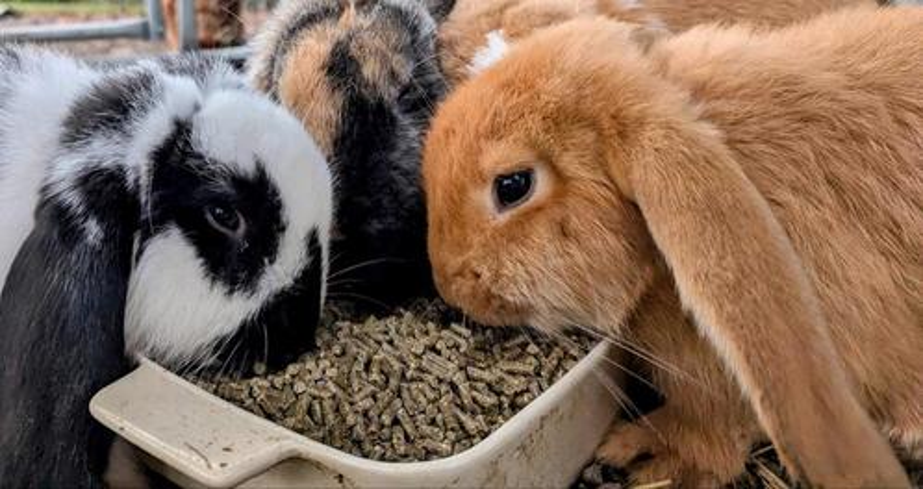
Tell me the distance from the viewpoint to the pile of pellets. Answer in centimeters. A rough figure will do. 60
